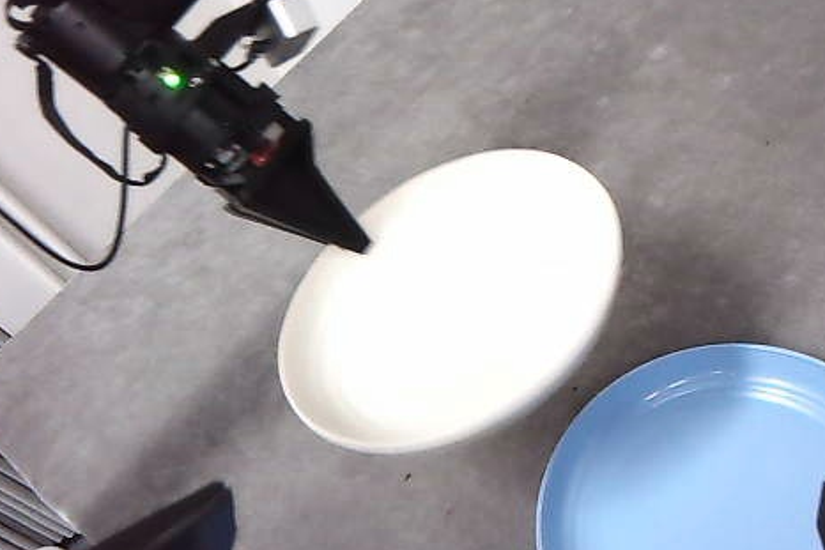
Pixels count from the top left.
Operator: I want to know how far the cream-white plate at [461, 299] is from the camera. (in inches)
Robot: Maybe 17.4in.
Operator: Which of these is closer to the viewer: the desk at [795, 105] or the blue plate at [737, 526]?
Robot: The blue plate.
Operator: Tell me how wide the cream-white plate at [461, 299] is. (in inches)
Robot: 7.5in or so.
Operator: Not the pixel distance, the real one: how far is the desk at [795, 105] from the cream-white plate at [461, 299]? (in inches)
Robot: Around 12.5in, point to point.
